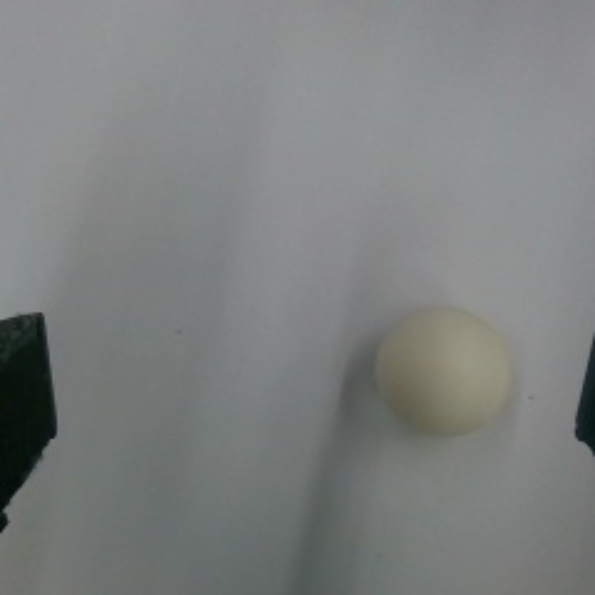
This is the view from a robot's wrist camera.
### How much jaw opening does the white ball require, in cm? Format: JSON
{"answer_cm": 3.9}

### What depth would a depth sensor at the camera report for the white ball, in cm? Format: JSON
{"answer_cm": 15.9}

